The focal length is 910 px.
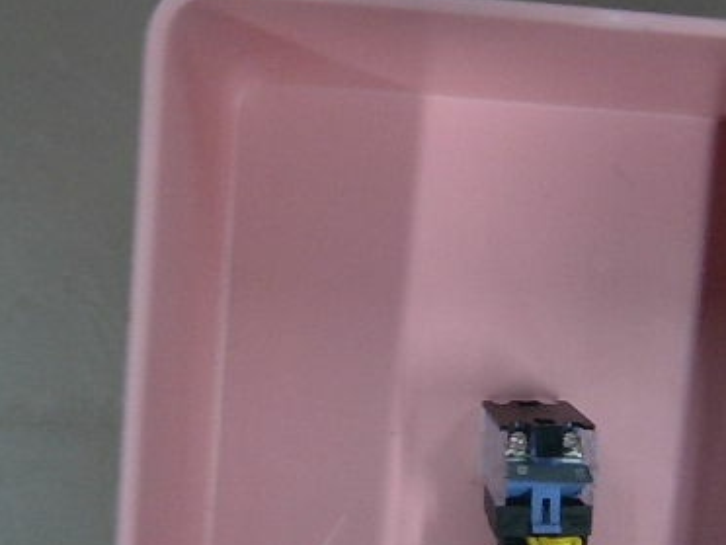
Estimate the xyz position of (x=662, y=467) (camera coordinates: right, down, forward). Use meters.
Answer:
(0.102, 0.067, 0.308)

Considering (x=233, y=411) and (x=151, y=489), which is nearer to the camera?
(x=151, y=489)

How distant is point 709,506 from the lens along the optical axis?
12.22 inches

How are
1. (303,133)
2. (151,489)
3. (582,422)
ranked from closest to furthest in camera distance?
(151,489) < (582,422) < (303,133)

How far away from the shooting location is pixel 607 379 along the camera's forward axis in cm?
30.4

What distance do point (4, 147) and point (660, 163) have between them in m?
0.212

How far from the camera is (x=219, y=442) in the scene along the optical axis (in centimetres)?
29.3

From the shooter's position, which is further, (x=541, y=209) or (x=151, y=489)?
(x=541, y=209)

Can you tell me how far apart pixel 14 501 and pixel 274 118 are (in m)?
0.152

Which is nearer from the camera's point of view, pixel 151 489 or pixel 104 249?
pixel 151 489

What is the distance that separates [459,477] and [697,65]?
0.497 feet

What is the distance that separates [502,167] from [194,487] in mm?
141

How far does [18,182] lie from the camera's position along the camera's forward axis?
0.953 feet

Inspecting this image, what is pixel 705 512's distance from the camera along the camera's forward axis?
0.311 meters

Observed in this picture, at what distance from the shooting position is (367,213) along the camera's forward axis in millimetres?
292

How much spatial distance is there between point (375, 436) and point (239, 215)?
0.278ft

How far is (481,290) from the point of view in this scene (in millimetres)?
297

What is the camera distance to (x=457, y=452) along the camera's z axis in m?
0.301

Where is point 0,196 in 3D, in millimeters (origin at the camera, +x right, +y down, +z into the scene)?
(-116, -24, 291)

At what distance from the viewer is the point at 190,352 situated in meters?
0.251

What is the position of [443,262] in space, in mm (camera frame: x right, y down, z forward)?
(26, -3, 296)

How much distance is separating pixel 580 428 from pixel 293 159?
12.1 centimetres

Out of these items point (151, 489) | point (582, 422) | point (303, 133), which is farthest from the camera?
point (303, 133)
